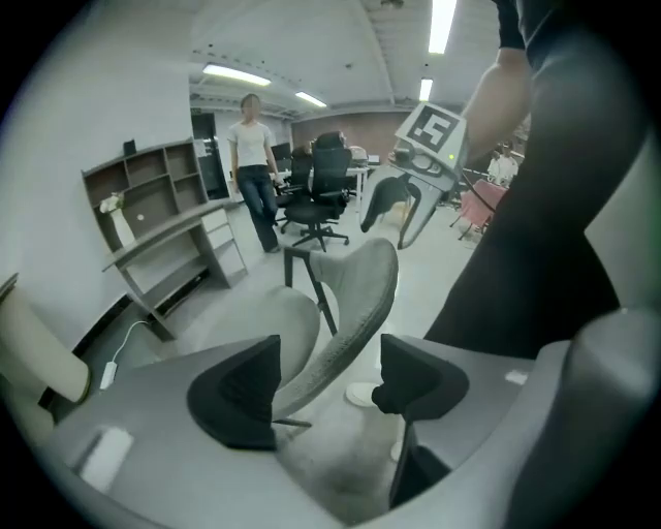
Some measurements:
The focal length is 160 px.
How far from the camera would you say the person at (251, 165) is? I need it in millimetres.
~1472 millimetres
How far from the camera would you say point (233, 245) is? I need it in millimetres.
~1314 millimetres
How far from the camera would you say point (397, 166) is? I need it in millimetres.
~195 millimetres
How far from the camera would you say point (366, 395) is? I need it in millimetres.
~644 millimetres
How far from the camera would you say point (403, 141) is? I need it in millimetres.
~170 millimetres
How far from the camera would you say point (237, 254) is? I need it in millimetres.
~1371 millimetres
